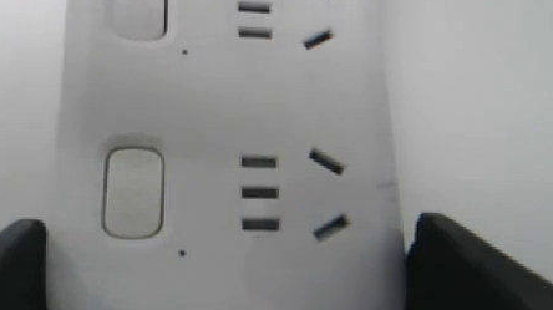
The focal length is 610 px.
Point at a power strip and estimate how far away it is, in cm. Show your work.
Location: (227, 237)
Opposite edges: (61, 110), (386, 110)
Size in pixels = 386 - 61 = 325 px
True size ≈ 6.8 cm
Distance = focal length * true size / size in pixels = 610 * 6.8 / 325 = 12.8 cm
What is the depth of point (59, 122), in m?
0.122
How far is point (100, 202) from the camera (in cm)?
11.7
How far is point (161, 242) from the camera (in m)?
0.115
